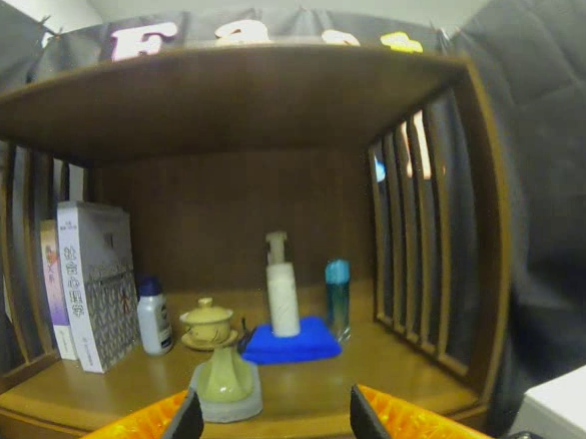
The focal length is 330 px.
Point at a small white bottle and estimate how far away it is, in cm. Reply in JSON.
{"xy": [153, 314], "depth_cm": 44.3}
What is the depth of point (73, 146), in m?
0.40
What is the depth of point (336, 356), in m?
0.42
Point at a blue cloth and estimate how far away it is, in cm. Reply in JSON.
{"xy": [268, 349], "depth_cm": 42.2}
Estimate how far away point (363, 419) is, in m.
0.12
